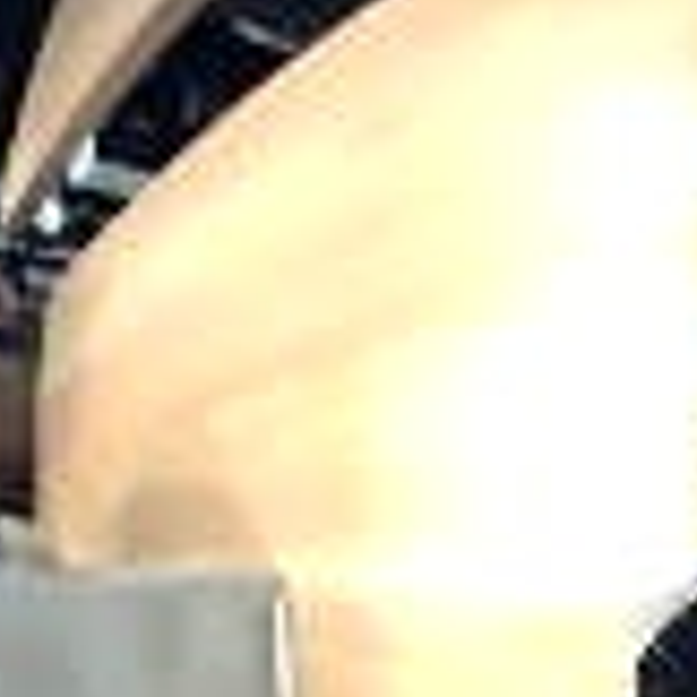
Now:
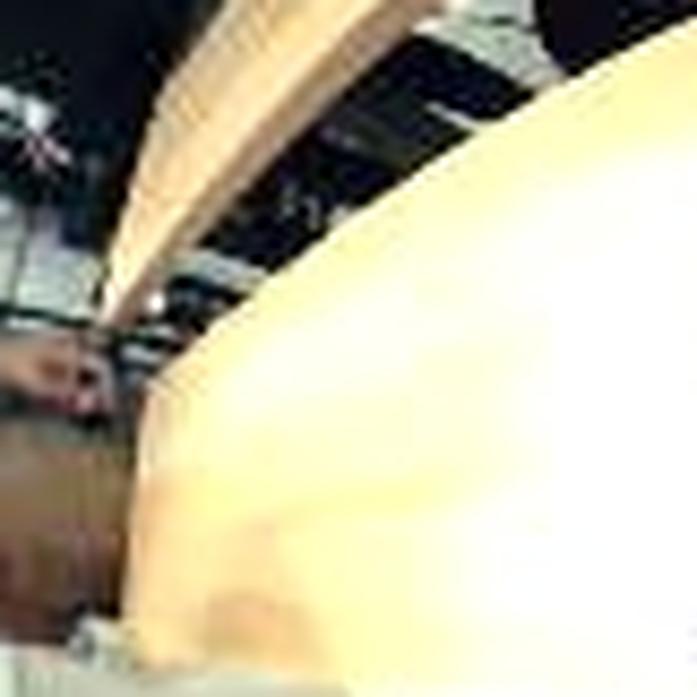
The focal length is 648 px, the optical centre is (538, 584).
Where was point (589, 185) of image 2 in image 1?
[523, 27]
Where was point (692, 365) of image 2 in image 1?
[637, 197]
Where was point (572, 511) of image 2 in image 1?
[510, 357]
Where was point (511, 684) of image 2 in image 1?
[452, 546]
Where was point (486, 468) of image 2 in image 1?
[415, 322]
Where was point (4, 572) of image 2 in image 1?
out of view
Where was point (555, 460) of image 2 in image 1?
[490, 305]
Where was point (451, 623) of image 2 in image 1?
[383, 490]
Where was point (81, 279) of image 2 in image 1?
out of view
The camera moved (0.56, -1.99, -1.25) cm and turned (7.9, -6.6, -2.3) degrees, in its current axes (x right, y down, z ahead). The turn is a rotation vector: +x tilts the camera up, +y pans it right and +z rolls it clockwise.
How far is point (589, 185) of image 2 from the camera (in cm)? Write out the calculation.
Same point in image 1: (523, 27)
Lens distortion: too large to triangulate
Depth ≈ 23.4 cm
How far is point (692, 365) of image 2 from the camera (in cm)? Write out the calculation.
Same point in image 1: (637, 197)
Lens distortion: too large to triangulate
Depth ≈ 20.0 cm
